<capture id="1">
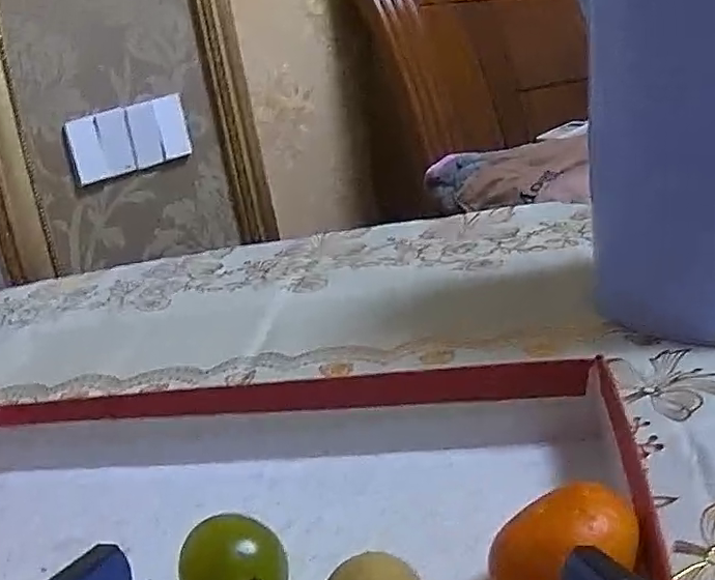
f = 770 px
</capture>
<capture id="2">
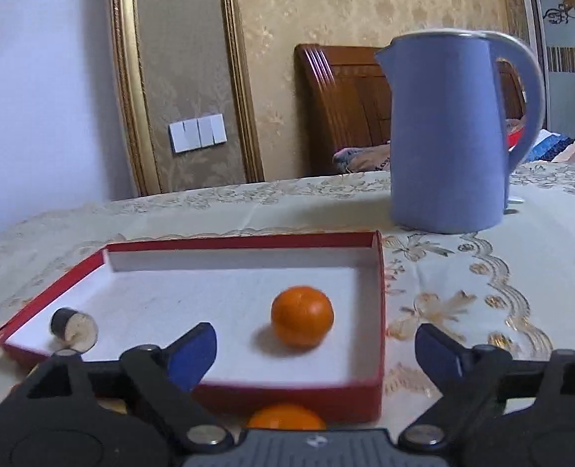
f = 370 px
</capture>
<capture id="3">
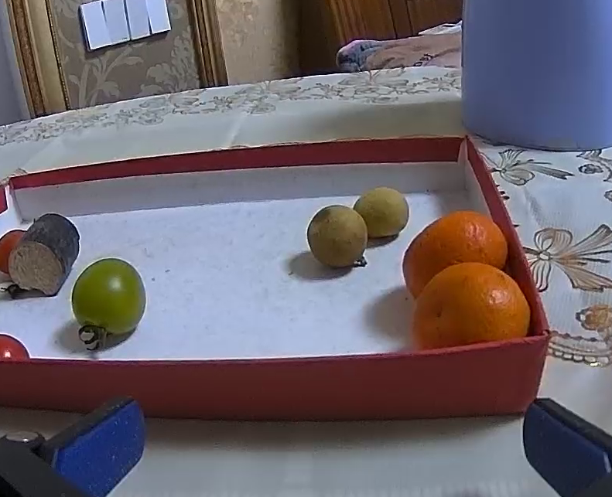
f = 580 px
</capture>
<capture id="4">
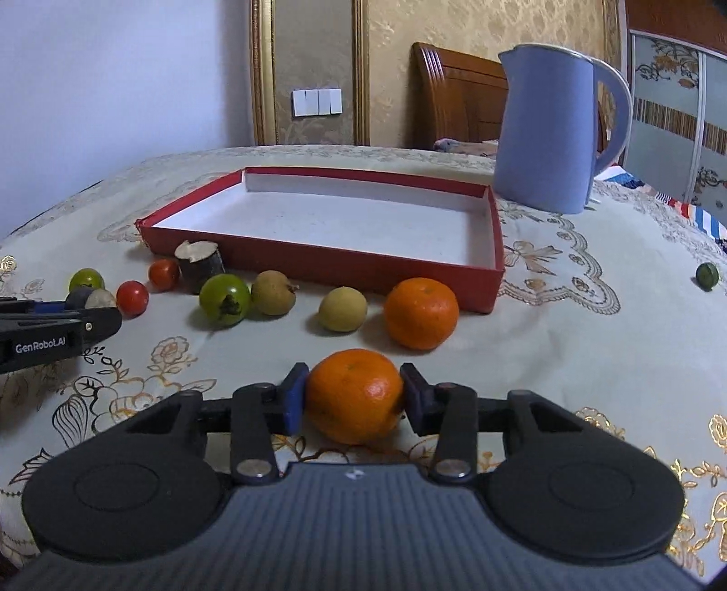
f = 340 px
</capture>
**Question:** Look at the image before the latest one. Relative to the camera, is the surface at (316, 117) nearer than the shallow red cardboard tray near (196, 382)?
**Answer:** no

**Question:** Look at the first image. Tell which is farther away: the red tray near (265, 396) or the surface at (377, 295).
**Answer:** the surface at (377, 295)

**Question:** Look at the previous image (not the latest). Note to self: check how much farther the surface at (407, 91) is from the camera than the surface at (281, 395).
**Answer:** about 0.386 m

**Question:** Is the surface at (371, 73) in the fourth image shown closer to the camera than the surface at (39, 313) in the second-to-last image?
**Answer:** no

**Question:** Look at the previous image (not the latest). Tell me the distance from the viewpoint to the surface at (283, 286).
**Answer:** about 0.269 m

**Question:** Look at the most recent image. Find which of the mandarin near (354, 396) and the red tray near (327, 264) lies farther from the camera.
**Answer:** the red tray

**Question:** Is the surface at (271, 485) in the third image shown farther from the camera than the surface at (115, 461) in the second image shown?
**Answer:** yes

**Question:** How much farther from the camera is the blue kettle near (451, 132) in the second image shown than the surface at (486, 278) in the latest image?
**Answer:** 0.162 m

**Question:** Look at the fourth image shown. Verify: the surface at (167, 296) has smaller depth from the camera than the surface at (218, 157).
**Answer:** yes

